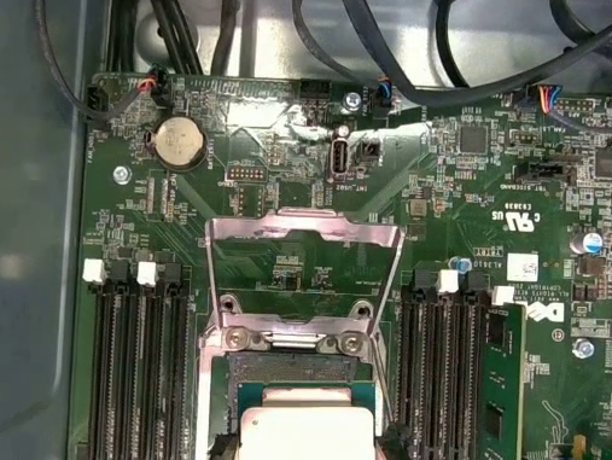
Estimate the camera's range to the socket near (293,371).
A) 163.6 cm
B) 79.8 cm
C) 19.0 cm
D) 38.9 cm
C

What is the distance between the camera and the coin battery near (180,140)?
A) 39.7 cm
B) 80.6 cm
C) 9.6 cm
D) 19.6 cm
D

how far is it the coin battery near (180,140) to the socket near (293,371)
A) 10.5 cm
B) 35.5 cm
C) 65.3 cm
D) 19.3 cm
A

the depth at the spot at pixel (284,437)?
A) 1.6 cm
B) 3.4 cm
C) 7.0 cm
D) 14.6 cm
D

Which one is closer to the lens, the spot at pixel (270,45) or the spot at pixel (165,285), in this image?
A) the spot at pixel (270,45)
B) the spot at pixel (165,285)
B

